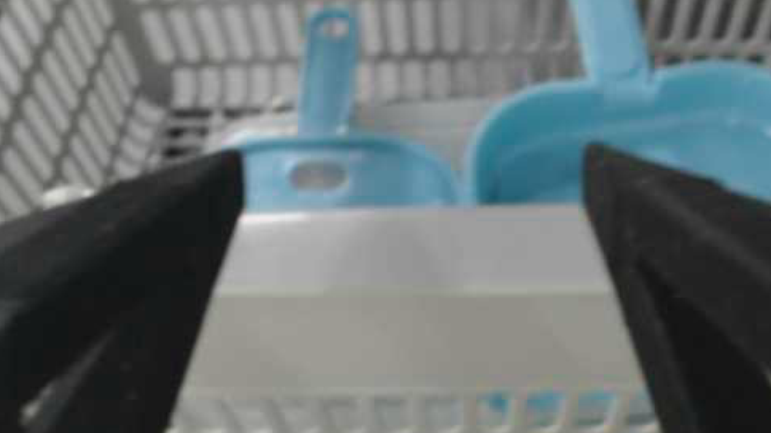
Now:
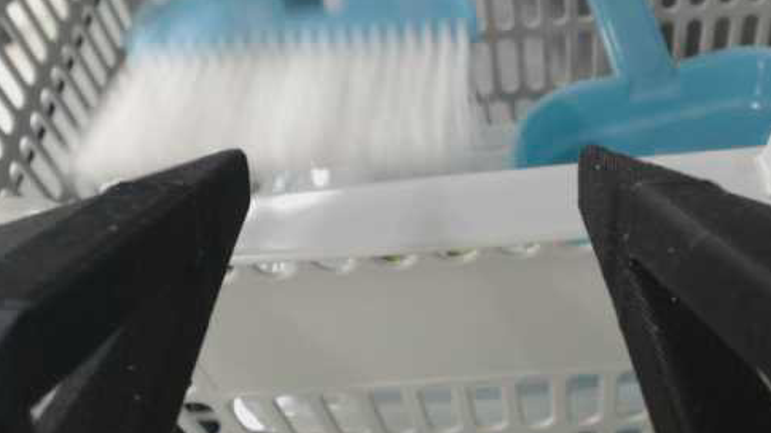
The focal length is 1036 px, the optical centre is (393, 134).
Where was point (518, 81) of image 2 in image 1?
[486, 43]
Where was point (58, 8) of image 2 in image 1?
out of view
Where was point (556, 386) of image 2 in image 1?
[516, 399]
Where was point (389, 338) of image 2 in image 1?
[349, 352]
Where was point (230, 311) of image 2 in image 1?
hidden
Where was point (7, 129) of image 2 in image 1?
out of view
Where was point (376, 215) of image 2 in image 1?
[351, 247]
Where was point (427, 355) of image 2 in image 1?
[388, 368]
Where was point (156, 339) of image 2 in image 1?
on the gripper
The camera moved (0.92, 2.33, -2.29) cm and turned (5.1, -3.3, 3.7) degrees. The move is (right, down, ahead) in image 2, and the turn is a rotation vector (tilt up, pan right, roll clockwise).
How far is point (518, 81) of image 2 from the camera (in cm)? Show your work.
In image 1: (486, 43)
Lens distortion: small
Corrected for the turn = (486, 43) rotated by (-5.1, 3.3, -3.7) degrees = (543, 127)
Parallax in y = 127 - 81 = 46 px
Pixels from centre = 127 - 134 = -7 px
Depth = (focal length * move down - pixels from centre * move ahead) / parallax = (1036 * 2.33 - (-7) * (-2.29)) / 46 = (2413.88 - 16.03) / 46 = 2397.85 / 46 = 52.1 cm
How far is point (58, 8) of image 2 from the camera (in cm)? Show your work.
In image 1: out of view, so can't triangulate
Depth by eye ~ 45.5 cm
